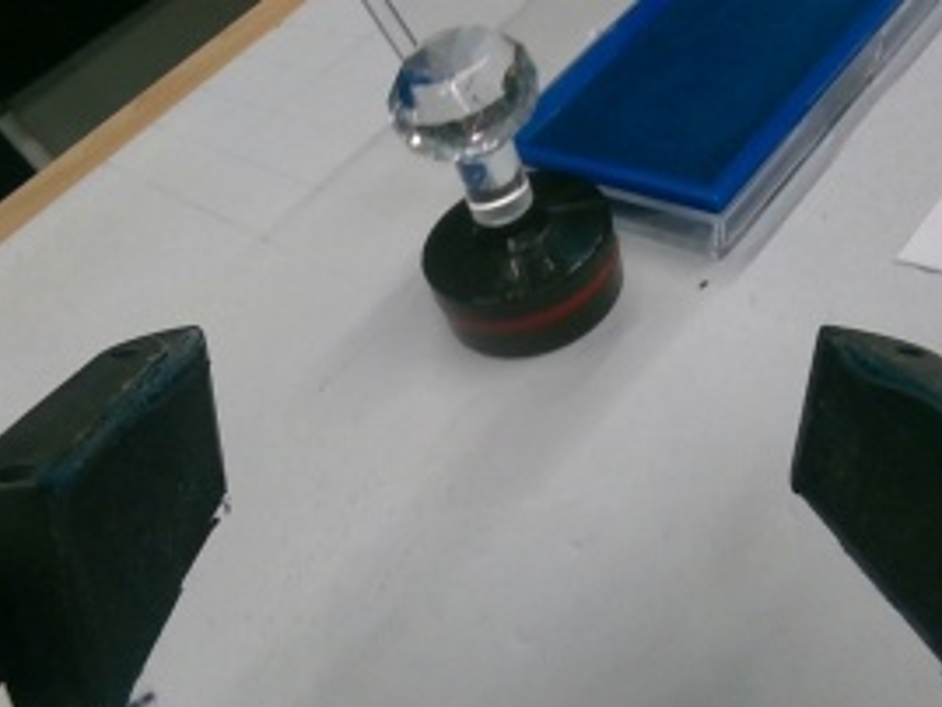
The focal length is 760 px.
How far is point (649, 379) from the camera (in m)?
0.19
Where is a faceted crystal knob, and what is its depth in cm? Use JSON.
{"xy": [460, 99], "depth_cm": 16.3}
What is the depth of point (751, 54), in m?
0.23
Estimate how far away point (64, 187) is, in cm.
41.7
